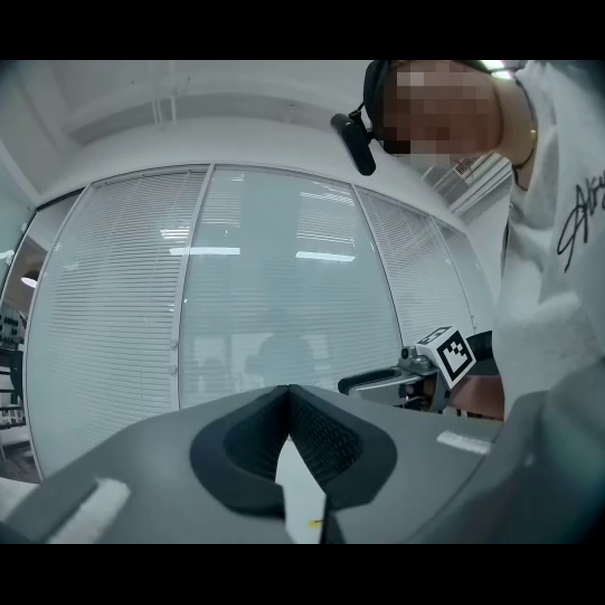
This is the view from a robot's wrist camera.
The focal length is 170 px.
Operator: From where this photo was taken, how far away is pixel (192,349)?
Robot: about 57.3 centimeters
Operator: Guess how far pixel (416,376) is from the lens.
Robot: about 19.8 centimeters
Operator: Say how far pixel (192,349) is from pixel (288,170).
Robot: about 129.3 centimeters
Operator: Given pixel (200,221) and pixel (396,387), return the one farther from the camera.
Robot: pixel (200,221)
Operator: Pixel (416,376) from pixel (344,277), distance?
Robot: about 72.4 centimeters
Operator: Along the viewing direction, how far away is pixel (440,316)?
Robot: about 105.5 centimeters
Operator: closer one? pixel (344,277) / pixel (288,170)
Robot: pixel (344,277)
